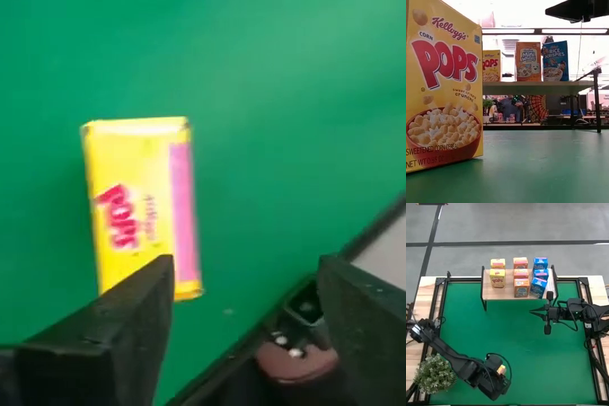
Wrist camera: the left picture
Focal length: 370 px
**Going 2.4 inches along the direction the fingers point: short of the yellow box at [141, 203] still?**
No.

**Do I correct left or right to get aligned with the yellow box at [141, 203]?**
Left.

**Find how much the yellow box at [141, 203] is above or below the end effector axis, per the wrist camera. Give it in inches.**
Up 0.4 inches.

